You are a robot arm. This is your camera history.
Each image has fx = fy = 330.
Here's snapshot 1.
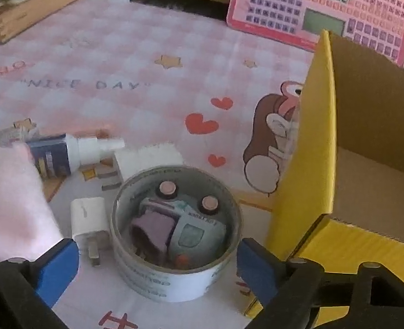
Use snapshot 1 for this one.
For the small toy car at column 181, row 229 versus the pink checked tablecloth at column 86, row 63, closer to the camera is the small toy car.
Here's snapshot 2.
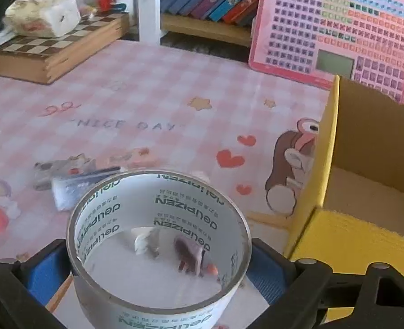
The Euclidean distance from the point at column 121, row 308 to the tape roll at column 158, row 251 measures 19.3 cm.
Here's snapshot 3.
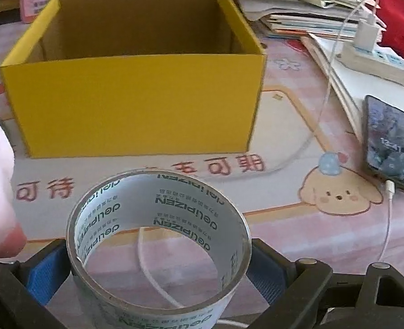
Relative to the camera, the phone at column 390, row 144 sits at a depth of 36.7 cm.
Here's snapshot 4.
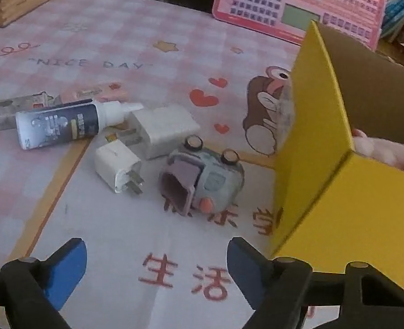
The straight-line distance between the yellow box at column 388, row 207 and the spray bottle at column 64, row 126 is 24.8 cm.
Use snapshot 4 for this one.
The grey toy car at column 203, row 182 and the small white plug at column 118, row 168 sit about 6.3 cm from each other.
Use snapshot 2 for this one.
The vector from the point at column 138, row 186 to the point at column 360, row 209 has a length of 29.0 cm.
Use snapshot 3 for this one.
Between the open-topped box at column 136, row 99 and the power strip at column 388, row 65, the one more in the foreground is the open-topped box.
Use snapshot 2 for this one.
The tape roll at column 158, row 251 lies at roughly 29.0 cm from the camera.
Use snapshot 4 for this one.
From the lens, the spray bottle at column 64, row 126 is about 26.1 cm away.
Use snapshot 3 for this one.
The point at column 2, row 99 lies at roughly 40.6 cm from the camera.
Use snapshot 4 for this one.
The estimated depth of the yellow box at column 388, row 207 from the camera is 18.2 cm.
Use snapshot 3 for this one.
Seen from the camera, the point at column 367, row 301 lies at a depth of 7.0 cm.
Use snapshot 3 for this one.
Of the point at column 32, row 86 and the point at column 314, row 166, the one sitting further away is the point at column 314, row 166.
